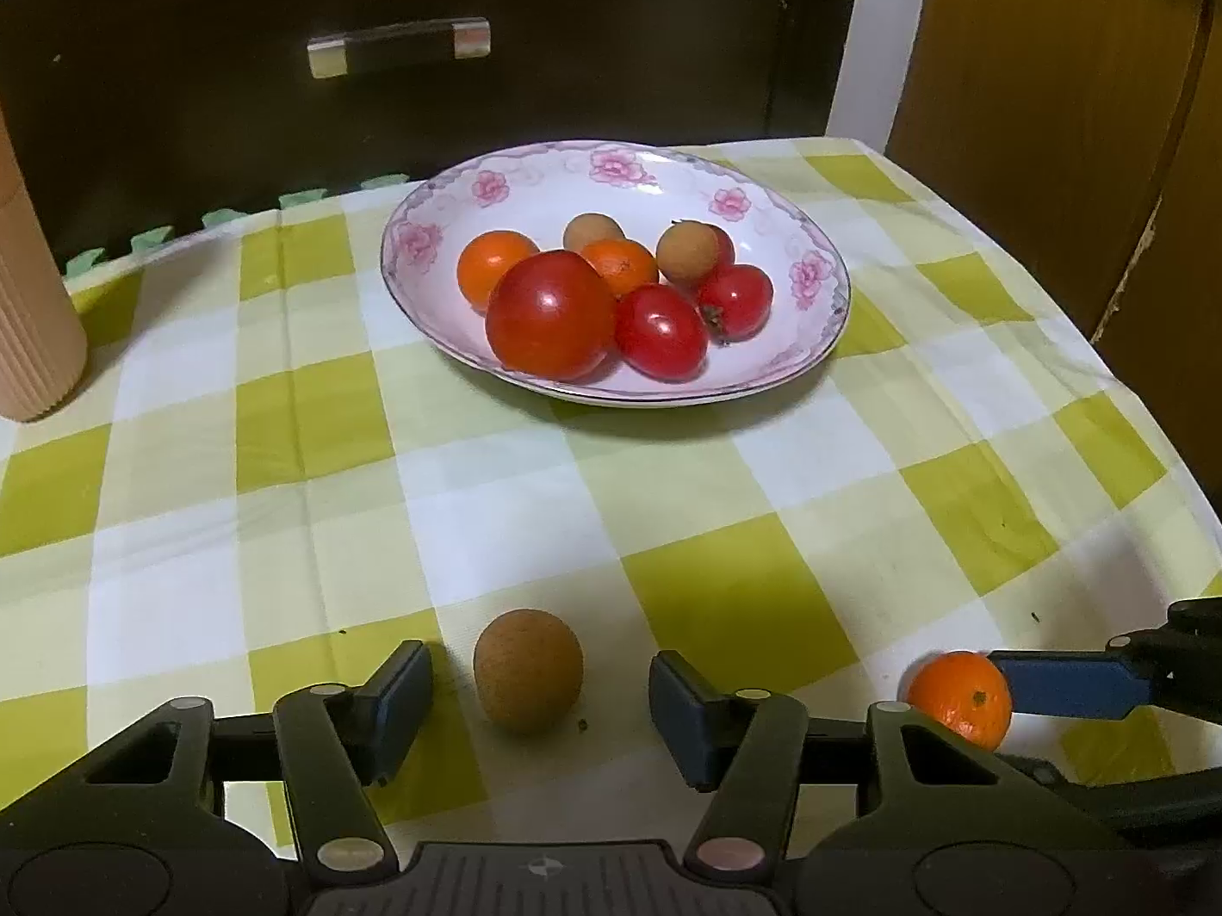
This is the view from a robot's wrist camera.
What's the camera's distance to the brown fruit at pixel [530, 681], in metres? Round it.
0.14 metres
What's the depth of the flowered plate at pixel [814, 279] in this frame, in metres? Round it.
0.23 metres
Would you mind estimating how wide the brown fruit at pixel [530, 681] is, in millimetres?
26 millimetres
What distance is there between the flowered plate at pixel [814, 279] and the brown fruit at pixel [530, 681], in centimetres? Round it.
19 centimetres
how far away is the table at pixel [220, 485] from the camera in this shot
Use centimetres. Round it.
19 centimetres
